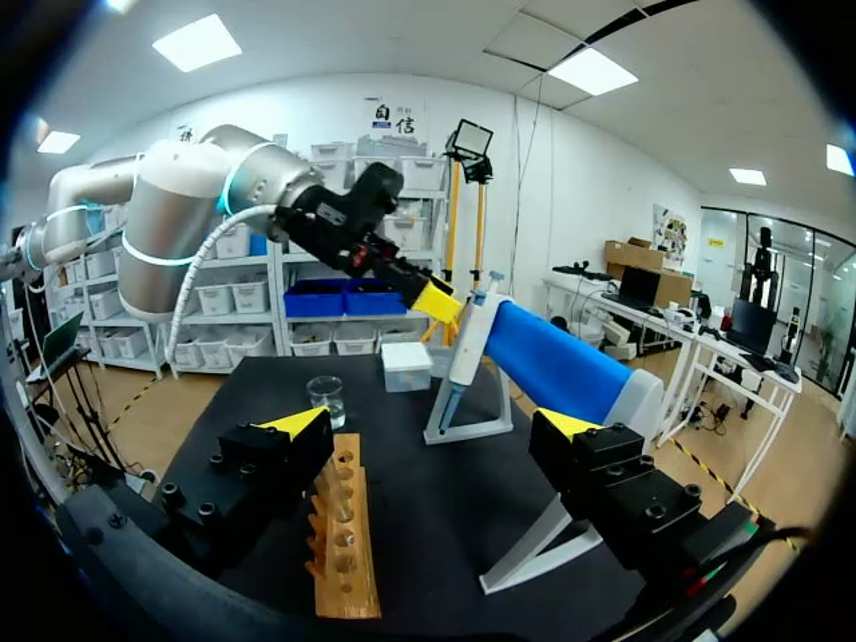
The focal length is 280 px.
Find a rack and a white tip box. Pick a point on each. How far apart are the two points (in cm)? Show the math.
Rack: pixel (341, 537), depth ≈ 19.5 cm
White tip box: pixel (407, 364), depth ≈ 60.5 cm
Gap across the image ≈ 10.6 cm
Depth gap = 60.5 − 19.5 = 41.0 cm
Straight-line distance = √(gap across the image² + depth gap²) = √(10.6² + 41.0²) = 42.3 cm
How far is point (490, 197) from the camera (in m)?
2.403
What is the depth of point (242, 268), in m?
2.004
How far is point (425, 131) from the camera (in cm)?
211.0
